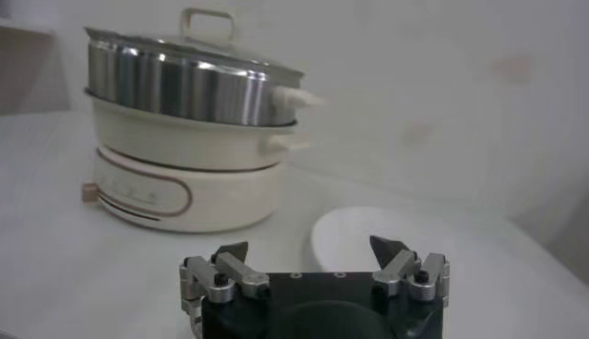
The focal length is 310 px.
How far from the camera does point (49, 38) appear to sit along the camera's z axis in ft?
2.776

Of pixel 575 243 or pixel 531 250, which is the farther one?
pixel 575 243

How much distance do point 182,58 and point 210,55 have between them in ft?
0.093

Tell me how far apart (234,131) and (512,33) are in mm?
630

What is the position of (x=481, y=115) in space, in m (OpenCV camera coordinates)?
(0.413, -0.120, 0.666)

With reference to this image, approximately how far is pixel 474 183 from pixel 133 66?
28.15 inches

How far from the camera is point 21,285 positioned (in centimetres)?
27.1

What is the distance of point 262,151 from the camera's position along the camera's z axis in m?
0.396

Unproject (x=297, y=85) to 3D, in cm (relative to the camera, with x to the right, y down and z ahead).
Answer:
(0.4, -11.7, 42.7)

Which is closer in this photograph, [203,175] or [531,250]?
[203,175]

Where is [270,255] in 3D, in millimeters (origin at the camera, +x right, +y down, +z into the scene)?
(-30, 109, 384)

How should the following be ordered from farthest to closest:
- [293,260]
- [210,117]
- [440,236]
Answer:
[440,236]
[293,260]
[210,117]

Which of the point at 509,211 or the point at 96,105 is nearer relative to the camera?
the point at 96,105

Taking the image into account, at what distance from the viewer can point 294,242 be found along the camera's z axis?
16.81 inches

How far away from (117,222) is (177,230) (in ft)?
0.274

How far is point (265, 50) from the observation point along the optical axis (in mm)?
735

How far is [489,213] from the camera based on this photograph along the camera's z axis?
705mm

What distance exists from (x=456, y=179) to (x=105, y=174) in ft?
2.291

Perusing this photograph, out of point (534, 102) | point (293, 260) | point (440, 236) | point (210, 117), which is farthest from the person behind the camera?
point (534, 102)

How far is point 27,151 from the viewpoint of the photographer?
0.557 m

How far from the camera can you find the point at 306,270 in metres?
0.370

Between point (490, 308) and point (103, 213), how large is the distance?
50.4 centimetres

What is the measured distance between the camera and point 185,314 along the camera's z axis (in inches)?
10.70
